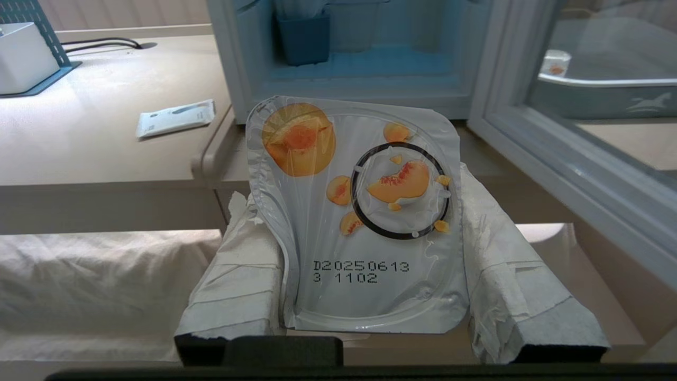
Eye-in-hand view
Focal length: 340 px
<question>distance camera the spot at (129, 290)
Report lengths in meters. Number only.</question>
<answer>0.764</answer>
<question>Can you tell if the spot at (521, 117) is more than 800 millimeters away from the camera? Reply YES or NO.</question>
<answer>NO</answer>
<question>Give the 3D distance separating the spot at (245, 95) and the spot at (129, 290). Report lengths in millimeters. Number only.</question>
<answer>558</answer>
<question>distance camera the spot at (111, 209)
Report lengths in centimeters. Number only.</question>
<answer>48.1</answer>
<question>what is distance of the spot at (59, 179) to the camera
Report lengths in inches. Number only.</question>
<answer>18.0</answer>
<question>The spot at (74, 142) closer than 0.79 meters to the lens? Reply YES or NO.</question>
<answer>YES</answer>
